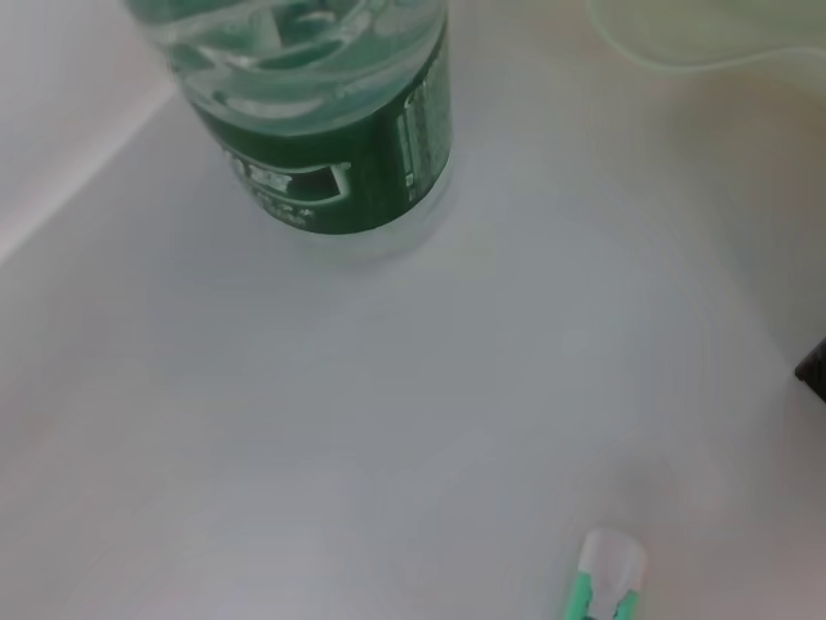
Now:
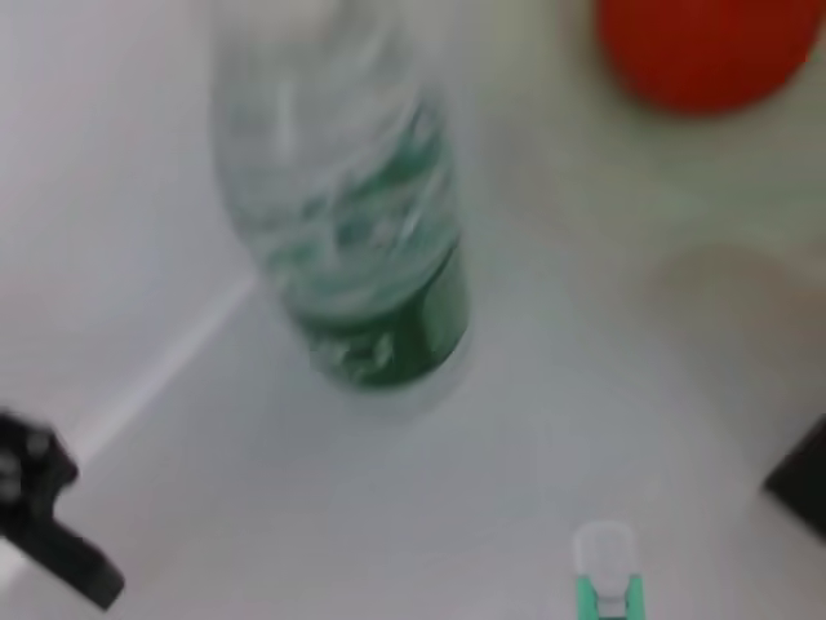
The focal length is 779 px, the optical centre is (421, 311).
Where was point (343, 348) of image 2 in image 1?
[282, 175]
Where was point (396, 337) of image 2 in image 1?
[355, 167]
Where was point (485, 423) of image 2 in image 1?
[462, 282]
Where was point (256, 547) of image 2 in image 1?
[174, 417]
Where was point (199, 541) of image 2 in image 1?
[103, 408]
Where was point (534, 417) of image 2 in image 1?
[523, 278]
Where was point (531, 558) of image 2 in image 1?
[507, 445]
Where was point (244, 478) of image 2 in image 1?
[160, 334]
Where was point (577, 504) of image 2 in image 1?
[567, 384]
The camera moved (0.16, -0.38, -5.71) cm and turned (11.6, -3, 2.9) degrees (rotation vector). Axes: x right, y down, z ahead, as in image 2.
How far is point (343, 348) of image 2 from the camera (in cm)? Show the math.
Match in image 1: (282, 175)
Lens distortion: small
With the camera's turn undone = (282, 175) rotated by (-11.6, 3, -2.9) degrees = (323, 340)
Disparity in x = 323 - 343 = -20 px
Pixels from centre = 323 - 421 = -98 px
Depth = (focal length · move right - pixels from centre · move ahead) / disparity = (779 · 0.16 - (-98) · (-5.71)) / (-20) = (124.64 - 559.58) / (-20) = -434.94 / (-20) = 21.7 cm
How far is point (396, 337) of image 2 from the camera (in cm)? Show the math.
Match in image 1: (355, 167)
Lens distortion: small
With the camera's turn undone = (355, 167) rotated by (-11.6, 3, -2.9) degrees = (394, 329)
Disparity in y = 329 - 337 = -8 px, too small to triangulate
Estimated depth ≈ 22.4 cm
